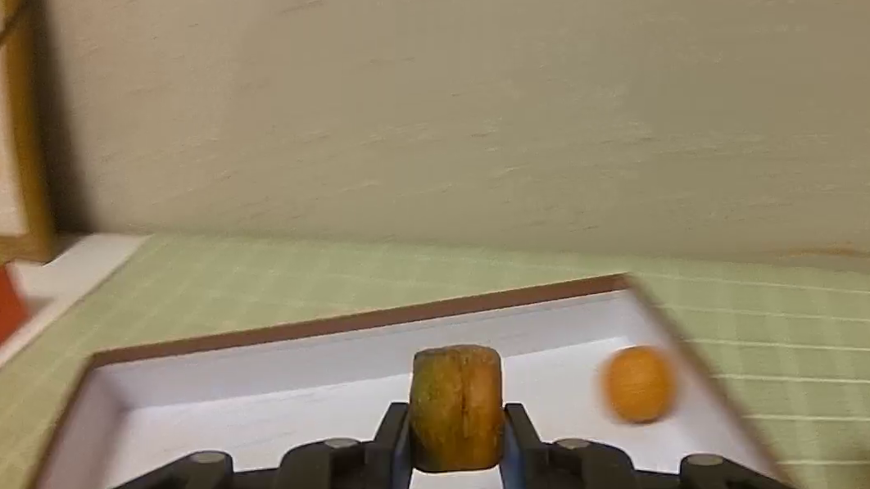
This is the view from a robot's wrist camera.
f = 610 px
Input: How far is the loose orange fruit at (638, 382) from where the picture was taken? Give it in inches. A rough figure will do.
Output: It's 11 inches away.
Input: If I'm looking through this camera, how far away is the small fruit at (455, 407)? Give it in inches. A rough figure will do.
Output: I'd say 6 inches.
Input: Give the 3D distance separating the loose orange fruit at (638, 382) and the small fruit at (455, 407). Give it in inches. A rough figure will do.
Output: Looks like 7 inches.
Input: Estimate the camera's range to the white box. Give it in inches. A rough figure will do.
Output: Close to 13 inches.
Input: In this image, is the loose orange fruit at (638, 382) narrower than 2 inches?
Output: yes
